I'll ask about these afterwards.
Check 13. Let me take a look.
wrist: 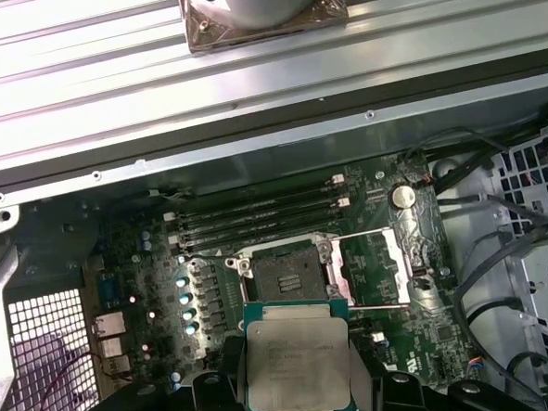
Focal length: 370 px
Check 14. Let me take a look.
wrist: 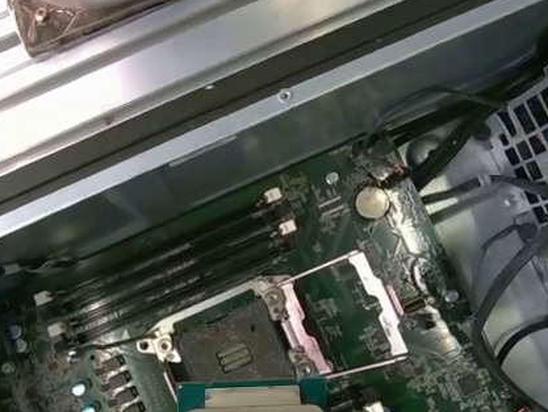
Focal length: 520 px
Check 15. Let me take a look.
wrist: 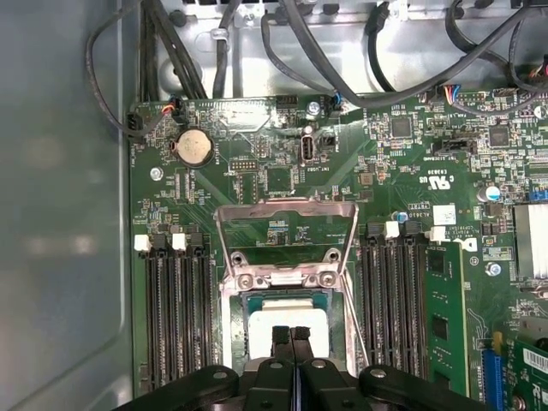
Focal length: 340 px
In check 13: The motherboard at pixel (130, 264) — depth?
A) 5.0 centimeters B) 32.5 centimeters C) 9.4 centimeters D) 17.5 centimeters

B) 32.5 centimeters

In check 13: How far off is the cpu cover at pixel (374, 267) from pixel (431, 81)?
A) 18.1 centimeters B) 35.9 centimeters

A) 18.1 centimeters

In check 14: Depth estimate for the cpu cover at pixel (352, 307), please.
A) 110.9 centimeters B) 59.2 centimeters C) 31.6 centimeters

C) 31.6 centimeters

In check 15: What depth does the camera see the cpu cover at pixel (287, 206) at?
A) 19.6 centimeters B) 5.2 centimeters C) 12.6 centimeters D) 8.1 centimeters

A) 19.6 centimeters

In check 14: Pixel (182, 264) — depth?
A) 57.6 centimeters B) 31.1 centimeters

B) 31.1 centimeters

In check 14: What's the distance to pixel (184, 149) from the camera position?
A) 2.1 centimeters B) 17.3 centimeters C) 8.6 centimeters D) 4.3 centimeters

B) 17.3 centimeters

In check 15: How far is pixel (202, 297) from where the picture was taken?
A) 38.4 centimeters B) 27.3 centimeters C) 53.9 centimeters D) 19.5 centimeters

D) 19.5 centimeters

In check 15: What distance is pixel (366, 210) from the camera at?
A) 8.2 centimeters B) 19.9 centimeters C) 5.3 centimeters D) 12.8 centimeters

B) 19.9 centimeters

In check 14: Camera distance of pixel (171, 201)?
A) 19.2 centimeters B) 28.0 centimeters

B) 28.0 centimeters

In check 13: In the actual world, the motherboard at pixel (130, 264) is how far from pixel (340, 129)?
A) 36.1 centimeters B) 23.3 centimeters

B) 23.3 centimeters

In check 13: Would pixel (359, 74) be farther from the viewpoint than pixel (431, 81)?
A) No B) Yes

B) Yes

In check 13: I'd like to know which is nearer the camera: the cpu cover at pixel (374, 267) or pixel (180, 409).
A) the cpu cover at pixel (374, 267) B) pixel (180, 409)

B) pixel (180, 409)

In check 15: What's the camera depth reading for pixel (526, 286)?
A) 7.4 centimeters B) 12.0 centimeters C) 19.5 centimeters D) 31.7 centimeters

C) 19.5 centimeters

